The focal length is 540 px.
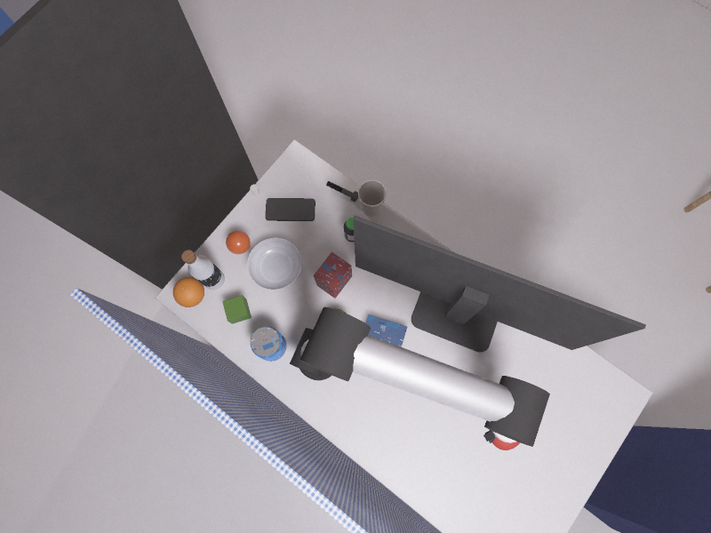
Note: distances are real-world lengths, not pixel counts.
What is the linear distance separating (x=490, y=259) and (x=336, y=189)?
1.116 metres

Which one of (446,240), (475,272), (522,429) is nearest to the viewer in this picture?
(522,429)

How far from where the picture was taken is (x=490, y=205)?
2484mm

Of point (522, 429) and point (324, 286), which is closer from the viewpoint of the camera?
point (522, 429)

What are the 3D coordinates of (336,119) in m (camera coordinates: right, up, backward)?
(-0.093, 0.717, -2.611)

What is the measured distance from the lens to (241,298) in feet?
4.652

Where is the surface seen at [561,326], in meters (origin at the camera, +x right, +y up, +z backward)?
(0.461, -0.134, -1.201)

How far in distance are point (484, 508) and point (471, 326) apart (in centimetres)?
45.2

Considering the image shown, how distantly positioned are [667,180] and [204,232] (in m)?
2.123

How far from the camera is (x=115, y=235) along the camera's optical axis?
175.0 centimetres

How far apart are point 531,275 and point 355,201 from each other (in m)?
1.195

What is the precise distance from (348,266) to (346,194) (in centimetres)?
25.7

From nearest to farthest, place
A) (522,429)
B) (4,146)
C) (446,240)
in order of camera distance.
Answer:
(522,429)
(4,146)
(446,240)

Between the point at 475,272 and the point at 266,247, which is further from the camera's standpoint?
the point at 266,247

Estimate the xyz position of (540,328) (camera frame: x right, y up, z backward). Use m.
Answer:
(0.442, -0.147, -1.279)

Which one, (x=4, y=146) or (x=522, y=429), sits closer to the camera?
(x=522, y=429)

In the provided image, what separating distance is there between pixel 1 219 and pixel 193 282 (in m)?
1.646

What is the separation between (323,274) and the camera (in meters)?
1.370

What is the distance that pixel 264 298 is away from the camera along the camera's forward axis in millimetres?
1474

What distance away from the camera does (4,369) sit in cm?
231.3

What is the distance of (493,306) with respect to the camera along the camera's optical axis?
1.266 metres

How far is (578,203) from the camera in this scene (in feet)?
8.140

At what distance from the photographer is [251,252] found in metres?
1.474
